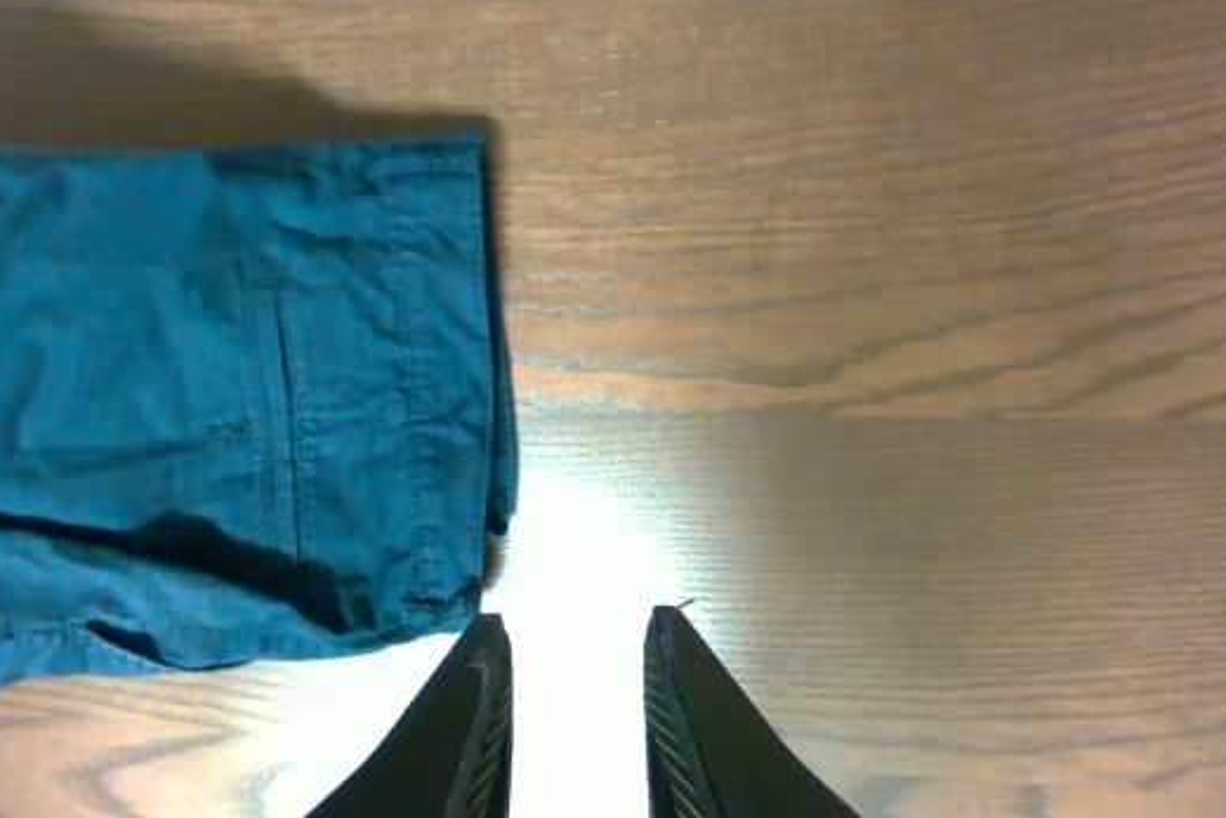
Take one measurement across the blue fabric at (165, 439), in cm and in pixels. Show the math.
Physical size ≈ 25.3 cm
Edge pixels: (156, 156), (173, 668)
Size in pixels = √((173 - 156)² + (668 - 156)²) = 512 px
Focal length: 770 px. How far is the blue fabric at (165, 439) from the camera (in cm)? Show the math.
Depth = focal length × physical size / size in pixels = 770 × 25.3 / 512 = 38.0 cm
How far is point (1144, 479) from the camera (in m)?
0.342
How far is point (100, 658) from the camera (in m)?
0.393
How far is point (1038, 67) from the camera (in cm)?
32.5
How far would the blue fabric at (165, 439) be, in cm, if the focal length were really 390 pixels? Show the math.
Depth = focal length × physical size / size in pixels = 390 × 25.3 / 512 = 19.3 cm
